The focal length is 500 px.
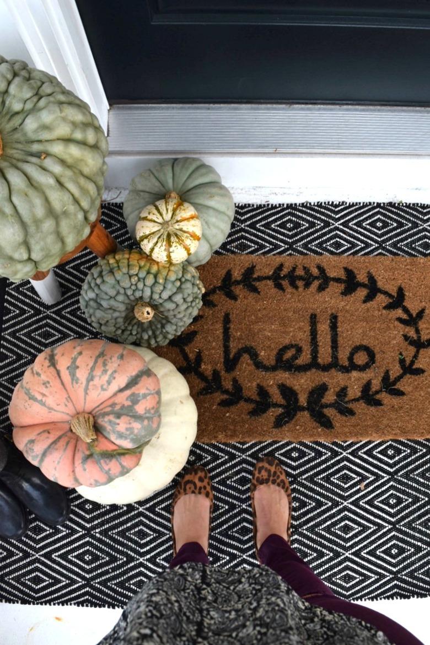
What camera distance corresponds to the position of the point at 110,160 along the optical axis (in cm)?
143

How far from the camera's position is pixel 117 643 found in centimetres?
75

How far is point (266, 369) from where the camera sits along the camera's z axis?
5.02ft

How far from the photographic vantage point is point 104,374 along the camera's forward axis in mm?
1119

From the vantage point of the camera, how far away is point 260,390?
152 centimetres

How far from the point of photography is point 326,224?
5.28ft

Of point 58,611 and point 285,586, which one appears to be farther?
point 58,611

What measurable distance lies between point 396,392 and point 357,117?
2.68 feet

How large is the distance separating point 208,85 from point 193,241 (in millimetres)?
470

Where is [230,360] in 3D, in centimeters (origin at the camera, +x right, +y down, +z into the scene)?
(5, 12, 154)

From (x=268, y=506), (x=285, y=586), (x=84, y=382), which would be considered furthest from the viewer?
(x=268, y=506)

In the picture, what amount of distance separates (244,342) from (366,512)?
615 millimetres

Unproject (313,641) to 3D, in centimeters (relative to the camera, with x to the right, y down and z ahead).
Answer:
(16, 51, 80)

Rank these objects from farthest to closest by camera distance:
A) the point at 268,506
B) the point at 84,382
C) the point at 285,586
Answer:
the point at 268,506, the point at 84,382, the point at 285,586

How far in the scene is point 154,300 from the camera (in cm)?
123

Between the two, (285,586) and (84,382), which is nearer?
(285,586)

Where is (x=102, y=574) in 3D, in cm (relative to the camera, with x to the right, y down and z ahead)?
(-32, 72, 145)

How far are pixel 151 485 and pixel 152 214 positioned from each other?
2.25ft

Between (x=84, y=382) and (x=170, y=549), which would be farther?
(x=170, y=549)

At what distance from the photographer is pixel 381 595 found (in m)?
1.45

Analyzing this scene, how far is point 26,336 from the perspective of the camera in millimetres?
1544

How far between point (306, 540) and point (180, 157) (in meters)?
1.16

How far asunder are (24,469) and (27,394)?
0.35 metres
